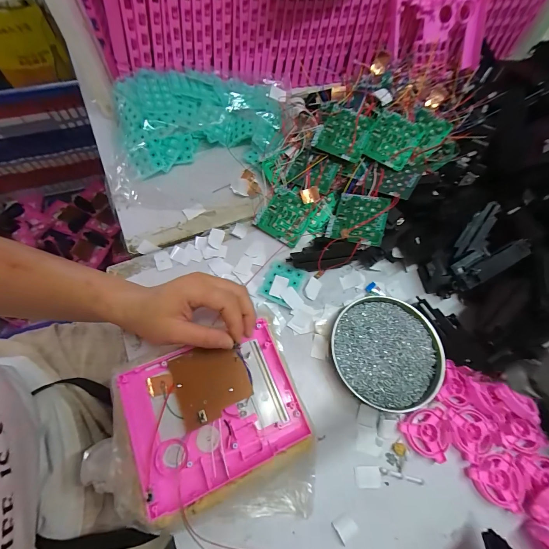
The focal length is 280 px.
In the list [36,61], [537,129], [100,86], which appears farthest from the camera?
[36,61]

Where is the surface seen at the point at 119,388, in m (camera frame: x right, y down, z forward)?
(-0.159, 0.116, 0.286)

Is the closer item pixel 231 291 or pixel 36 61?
pixel 231 291

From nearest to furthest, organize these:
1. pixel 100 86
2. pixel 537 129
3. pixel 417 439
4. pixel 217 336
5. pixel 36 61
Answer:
1. pixel 217 336
2. pixel 417 439
3. pixel 537 129
4. pixel 100 86
5. pixel 36 61

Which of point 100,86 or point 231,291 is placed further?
point 100,86

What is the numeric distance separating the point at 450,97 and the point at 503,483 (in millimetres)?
503

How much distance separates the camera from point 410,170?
40.4 centimetres

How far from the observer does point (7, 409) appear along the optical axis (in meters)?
0.231

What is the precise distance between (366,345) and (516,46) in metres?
0.683

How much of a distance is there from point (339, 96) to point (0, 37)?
1.542 m

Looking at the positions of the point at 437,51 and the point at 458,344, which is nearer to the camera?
the point at 458,344

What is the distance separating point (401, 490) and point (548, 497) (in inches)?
5.67

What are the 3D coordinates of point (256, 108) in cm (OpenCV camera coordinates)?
(-2.9, -25.9, 43.7)

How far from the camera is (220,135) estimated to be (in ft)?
1.536

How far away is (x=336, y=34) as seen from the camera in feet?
1.548

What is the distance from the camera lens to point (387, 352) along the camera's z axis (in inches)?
13.70

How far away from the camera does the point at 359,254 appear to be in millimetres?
394

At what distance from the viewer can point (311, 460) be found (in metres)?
0.294

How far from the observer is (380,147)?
40.9 centimetres

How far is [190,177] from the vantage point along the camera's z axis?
17.69 inches

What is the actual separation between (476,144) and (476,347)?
26.9 centimetres

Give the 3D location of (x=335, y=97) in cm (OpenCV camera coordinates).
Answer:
(9.4, -27.2, 42.9)

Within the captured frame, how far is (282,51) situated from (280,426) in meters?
0.574
